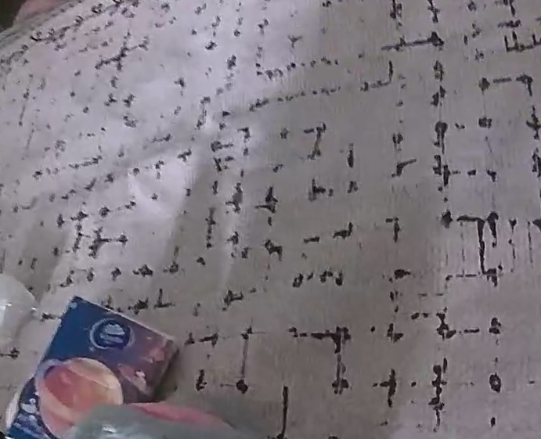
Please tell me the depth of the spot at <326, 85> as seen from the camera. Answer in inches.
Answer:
About 11.4 inches
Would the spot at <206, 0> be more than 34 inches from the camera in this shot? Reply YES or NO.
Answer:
NO
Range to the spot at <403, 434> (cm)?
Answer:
About 19.0 centimetres
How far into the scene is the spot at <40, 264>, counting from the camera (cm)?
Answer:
About 34.9 centimetres
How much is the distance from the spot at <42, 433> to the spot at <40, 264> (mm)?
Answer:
About 150 millimetres
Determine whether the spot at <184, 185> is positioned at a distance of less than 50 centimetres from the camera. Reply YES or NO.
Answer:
YES
